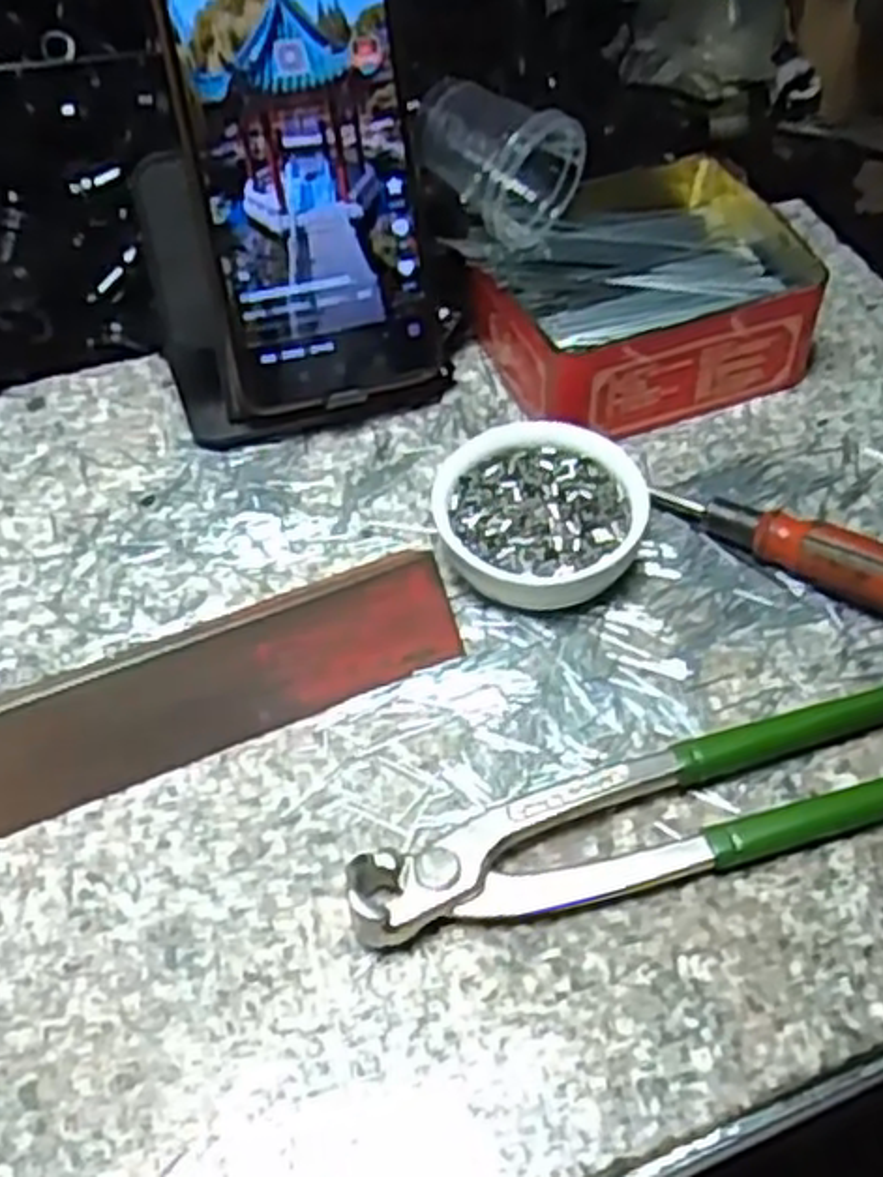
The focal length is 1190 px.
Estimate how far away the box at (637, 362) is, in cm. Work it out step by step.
Edge pixels: (484, 351), (813, 251)
True size: about 14.1 cm
Apparent size = sqrt((813 - 484)^2 + (351 - 251)^2) = 344 px
Distance from the camera = focal length * true size / apparent size = 1190 * 14.1 / 344 = 48.8 cm
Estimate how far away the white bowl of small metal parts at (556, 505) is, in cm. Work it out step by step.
Edge pixels: (431, 513), (651, 513)
True size: about 7.7 cm
Apparent size = 651 - 431 = 220 px
Distance from the camera = focal length * true size / apparent size = 1190 * 7.7 / 220 = 41.6 cm
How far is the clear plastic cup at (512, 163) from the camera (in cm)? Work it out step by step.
Edge pixels: (417, 126), (581, 180)
True size: about 6.7 cm
Apparent size = sqrt((581 - 417)^2 + (180 - 126)^2) = 173 px
Distance from the camera = focal length * true size / apparent size = 1190 * 6.7 / 173 = 46.1 cm
